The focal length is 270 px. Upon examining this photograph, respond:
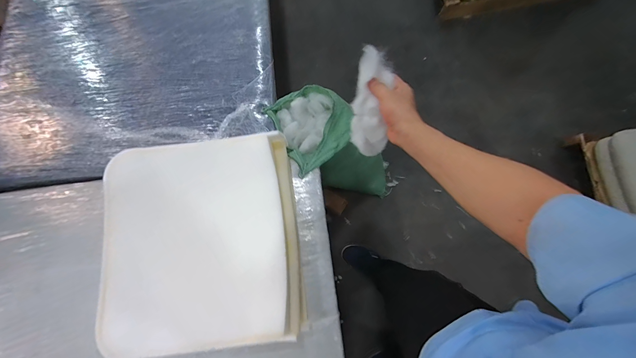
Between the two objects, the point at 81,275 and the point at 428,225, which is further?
the point at 428,225

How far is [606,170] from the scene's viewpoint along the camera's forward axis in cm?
117.6

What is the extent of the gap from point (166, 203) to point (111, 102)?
439mm

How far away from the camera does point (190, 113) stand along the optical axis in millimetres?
778

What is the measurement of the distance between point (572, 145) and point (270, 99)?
1.46 meters

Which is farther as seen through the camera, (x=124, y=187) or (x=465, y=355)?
(x=124, y=187)

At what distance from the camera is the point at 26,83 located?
32.79 inches

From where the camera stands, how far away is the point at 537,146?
1.40m

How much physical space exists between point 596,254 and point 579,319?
0.195 ft

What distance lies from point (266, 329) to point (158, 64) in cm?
80.5

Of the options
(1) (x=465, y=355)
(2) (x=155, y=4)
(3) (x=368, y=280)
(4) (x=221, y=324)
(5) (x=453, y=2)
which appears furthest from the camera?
(5) (x=453, y=2)

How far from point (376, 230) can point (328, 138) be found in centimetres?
72.9

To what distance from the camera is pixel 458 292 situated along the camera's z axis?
556 mm

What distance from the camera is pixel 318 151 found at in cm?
75.3

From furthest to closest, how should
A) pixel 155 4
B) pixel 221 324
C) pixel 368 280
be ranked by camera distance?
pixel 368 280 → pixel 155 4 → pixel 221 324

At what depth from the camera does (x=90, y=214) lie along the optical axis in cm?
73.5

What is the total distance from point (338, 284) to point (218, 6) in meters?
1.22

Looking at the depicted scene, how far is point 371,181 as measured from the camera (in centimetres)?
122.6

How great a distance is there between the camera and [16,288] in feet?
2.24

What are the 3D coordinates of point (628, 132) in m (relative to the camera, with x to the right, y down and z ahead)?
(1.307, -0.194, 1.132)

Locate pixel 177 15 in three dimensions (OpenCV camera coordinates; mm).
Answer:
(-458, -532, 876)

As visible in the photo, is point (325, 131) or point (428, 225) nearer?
point (325, 131)

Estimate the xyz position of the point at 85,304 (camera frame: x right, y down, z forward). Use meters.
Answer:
(-0.592, 0.320, 0.686)
